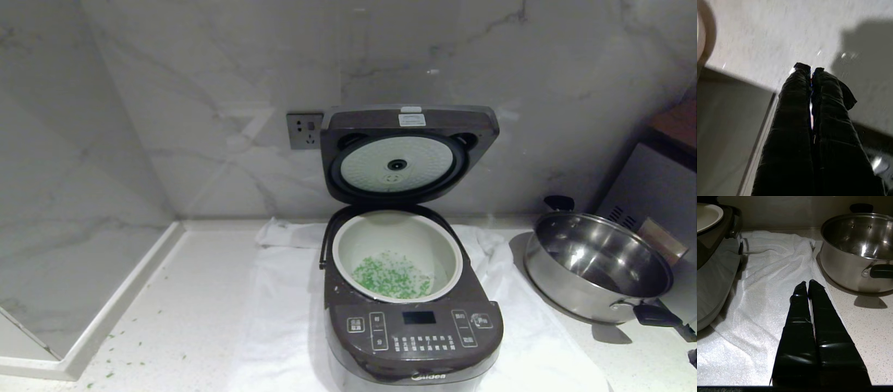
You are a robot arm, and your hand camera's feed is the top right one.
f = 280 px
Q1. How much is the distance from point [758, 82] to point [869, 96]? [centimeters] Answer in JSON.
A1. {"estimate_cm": 13.3}

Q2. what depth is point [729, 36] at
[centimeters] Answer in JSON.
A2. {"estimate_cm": 34.3}

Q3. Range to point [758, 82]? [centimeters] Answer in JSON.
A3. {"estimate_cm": 33.8}

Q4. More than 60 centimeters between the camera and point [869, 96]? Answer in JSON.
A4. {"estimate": false}

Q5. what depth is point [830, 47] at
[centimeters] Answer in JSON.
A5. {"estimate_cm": 32.4}

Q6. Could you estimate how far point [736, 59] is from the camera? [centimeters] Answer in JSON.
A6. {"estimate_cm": 34.3}

